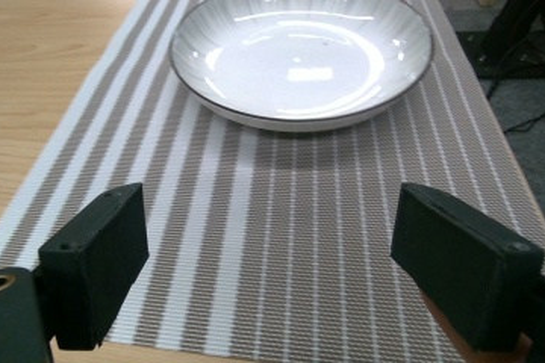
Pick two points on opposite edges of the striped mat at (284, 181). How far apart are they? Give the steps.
True span ≈ 30.4 cm
Edges: (24, 181), (524, 181)
Span in pixels = 524 - 24 = 500 px
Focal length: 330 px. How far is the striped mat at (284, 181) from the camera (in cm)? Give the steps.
Depth = focal length * true span / span in pixels = 330 * 30.4 / 500 = 20.1 cm
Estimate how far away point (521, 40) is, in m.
1.176
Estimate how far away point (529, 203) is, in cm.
17.6
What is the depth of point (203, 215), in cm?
18.9
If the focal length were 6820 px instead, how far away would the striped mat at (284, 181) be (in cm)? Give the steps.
Depth = focal length * true span / span in pixels = 6820 * 30.4 / 500 = 414.7 cm
